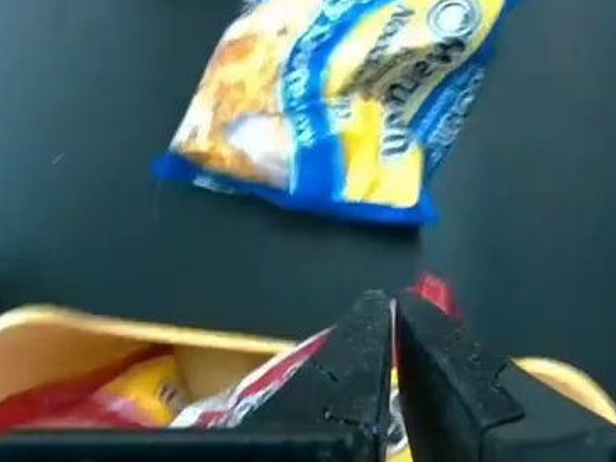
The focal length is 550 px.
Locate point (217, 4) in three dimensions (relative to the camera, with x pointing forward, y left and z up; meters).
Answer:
(0.266, 0.044, 0.110)

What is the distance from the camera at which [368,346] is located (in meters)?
0.08

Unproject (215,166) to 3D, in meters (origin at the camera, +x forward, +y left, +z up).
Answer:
(0.226, 0.037, 0.026)

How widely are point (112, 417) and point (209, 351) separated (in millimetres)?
44

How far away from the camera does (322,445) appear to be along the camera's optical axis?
0.115 feet

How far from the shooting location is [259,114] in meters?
0.22

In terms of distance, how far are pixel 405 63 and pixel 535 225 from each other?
90 millimetres

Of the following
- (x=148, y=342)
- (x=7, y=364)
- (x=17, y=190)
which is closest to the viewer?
(x=7, y=364)

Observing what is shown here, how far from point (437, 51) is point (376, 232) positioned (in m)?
0.08

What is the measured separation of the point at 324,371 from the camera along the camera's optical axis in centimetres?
7.2

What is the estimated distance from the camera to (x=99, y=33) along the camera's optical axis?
27.0cm

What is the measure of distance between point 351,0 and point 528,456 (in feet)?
0.68

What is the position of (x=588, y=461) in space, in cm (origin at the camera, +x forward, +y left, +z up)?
(3.7, -1.9, -1.6)

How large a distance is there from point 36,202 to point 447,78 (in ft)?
0.64

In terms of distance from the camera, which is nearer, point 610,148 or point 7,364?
point 7,364

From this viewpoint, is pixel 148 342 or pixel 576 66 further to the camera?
pixel 576 66

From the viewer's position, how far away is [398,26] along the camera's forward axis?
217 mm

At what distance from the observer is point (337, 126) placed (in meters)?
0.22

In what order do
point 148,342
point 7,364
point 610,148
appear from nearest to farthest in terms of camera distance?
1. point 7,364
2. point 148,342
3. point 610,148

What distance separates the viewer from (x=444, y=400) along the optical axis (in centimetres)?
7.0

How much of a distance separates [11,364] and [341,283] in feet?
0.41

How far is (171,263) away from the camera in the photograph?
24.9 centimetres

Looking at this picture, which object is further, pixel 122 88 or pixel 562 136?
pixel 122 88
